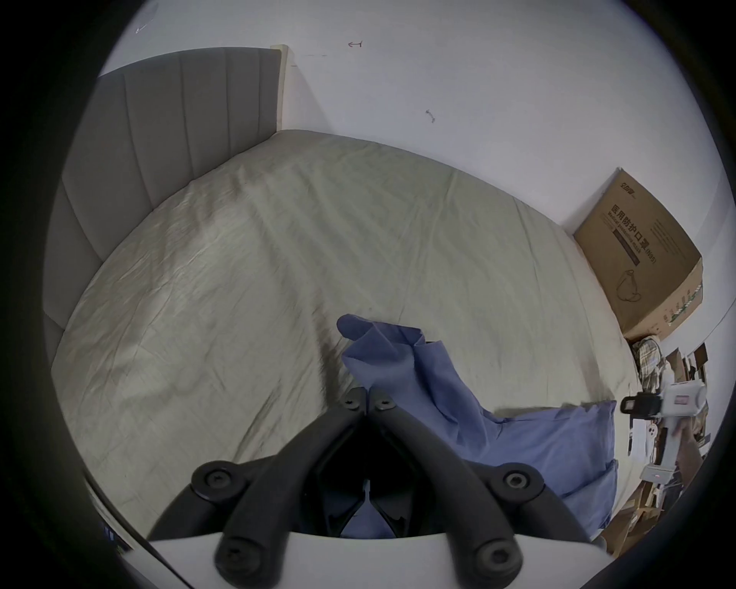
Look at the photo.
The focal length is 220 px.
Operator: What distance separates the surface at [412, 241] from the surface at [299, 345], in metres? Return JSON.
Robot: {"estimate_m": 0.249}
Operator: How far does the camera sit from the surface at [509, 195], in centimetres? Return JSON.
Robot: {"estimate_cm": 72.1}
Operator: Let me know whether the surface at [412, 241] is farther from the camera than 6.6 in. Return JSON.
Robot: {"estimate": true}
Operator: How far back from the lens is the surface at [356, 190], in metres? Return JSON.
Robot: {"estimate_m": 0.425}
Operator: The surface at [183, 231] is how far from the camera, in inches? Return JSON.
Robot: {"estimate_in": 10.7}
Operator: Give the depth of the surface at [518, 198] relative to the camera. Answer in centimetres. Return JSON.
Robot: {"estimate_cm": 75.6}
